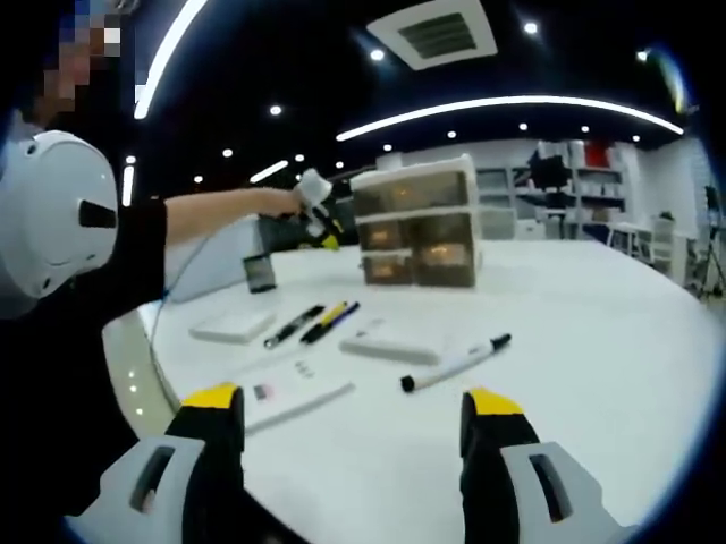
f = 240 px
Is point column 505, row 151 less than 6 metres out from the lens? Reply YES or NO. YES
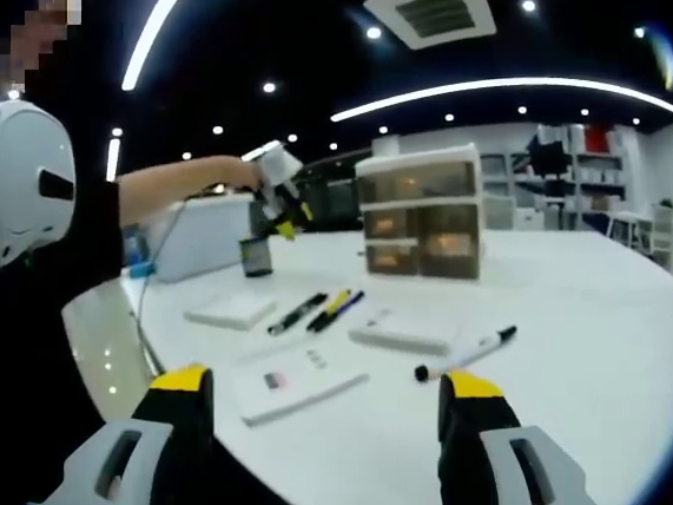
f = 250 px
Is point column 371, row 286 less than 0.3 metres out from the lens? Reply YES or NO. NO
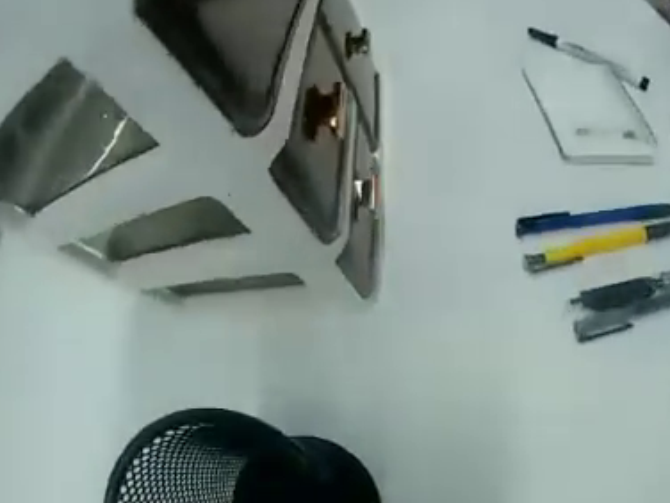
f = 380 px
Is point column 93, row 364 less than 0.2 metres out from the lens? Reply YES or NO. NO
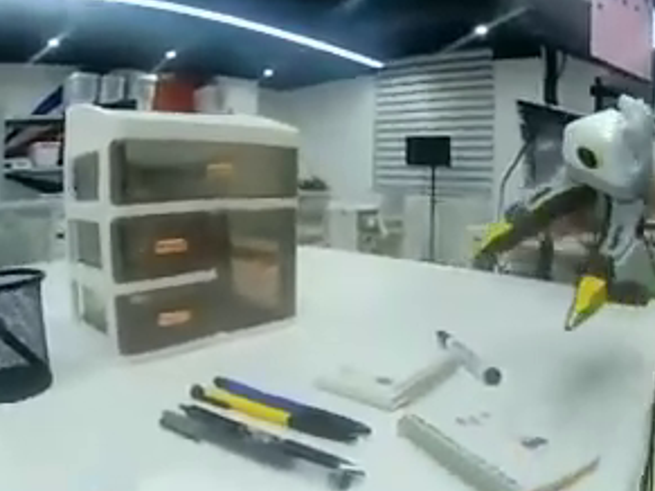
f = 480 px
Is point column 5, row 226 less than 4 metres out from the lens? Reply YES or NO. YES
